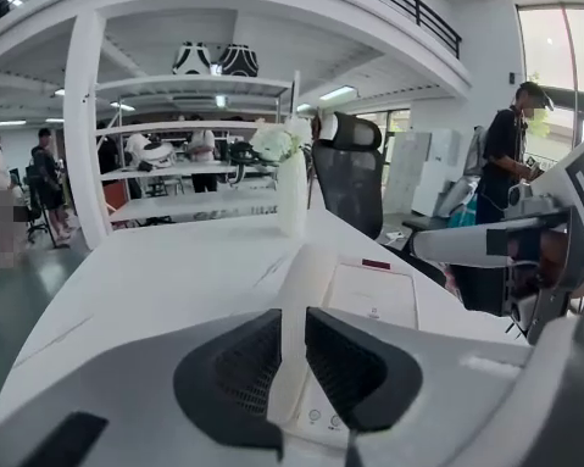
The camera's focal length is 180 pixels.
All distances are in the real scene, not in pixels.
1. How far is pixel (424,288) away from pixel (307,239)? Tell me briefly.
Roughly 27.3 cm.
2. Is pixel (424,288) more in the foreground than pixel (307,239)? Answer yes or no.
yes
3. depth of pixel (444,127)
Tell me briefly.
232.6 cm or so.
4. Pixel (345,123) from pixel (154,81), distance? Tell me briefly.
Around 166.9 cm.
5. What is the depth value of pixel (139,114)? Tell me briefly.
It's roughly 415.2 cm from the lens.
